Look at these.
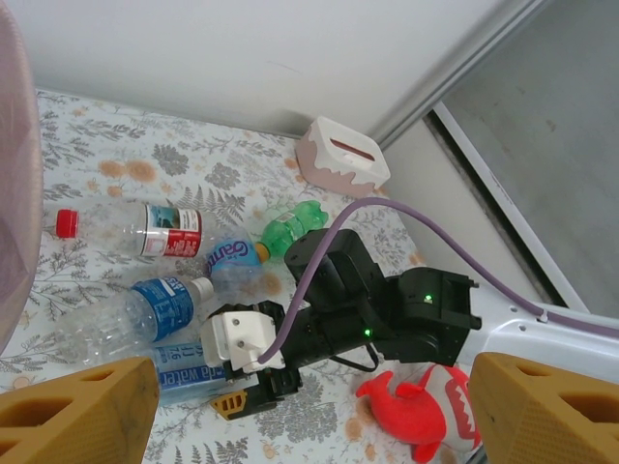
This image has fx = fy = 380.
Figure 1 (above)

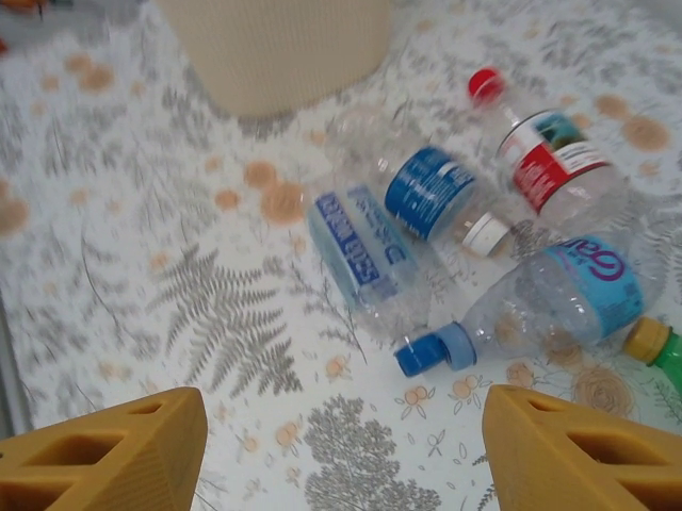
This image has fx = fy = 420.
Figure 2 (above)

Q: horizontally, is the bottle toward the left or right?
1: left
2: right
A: 2: right
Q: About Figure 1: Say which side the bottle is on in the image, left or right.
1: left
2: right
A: 1: left
